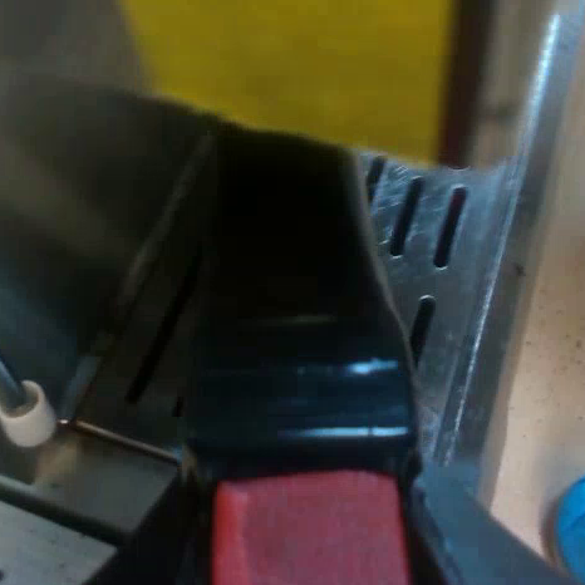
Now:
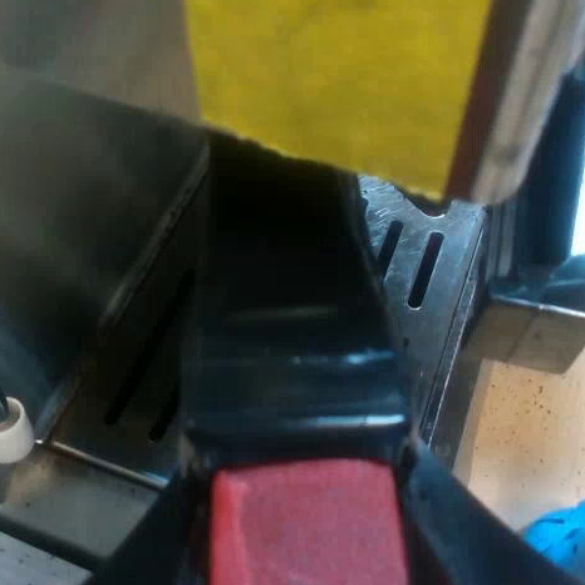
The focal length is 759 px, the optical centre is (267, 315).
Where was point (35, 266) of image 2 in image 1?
[45, 247]
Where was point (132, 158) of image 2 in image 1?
[139, 129]
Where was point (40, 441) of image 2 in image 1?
[65, 421]
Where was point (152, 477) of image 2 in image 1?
[177, 454]
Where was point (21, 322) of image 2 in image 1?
[35, 304]
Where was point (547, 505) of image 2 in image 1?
out of view
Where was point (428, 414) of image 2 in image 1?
[458, 378]
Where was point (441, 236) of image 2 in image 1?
[465, 190]
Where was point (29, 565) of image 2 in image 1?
[60, 546]
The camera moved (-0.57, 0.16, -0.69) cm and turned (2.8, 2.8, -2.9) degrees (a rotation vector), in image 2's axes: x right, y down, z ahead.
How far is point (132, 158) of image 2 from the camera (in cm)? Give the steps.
Same point in image 1: (139, 129)
Lens distortion: small
With the camera's turn undone = (139, 129) rotated by (-2.8, -2.8, 2.9) degrees = (111, 159)
Parallax in x = 111 − 132 = -21 px
Pixels from centre = 111 − 267 = -156 px
Depth = (focal length × move right − pixels from centre × move ahead) ÷ parallax = (759 × (-0.57) − (-156) × (-0.69)) ÷ (-21) = (-432.63 − 107.64) ÷ (-21) = -540.27 ÷ (-21) = 25.7 cm
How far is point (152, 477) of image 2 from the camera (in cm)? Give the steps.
Same point in image 1: (177, 454)
Lens distortion: small
With the camera's turn undone = (177, 454) rotated by (-2.8, -2.8, 2.9) degrees = (130, 488)
Parallax in x = 130 − 152 = -22 px
Pixels from centre = 130 − 267 = -137 px
Depth = (focal length × move right − pixels from centre × move ahead) ÷ parallax = (759 × (-0.57) − (-137) × (-0.69)) ÷ (-22) = (-432.63 − 94.53) ÷ (-22) = -527.16 ÷ (-22) = 24.0 cm
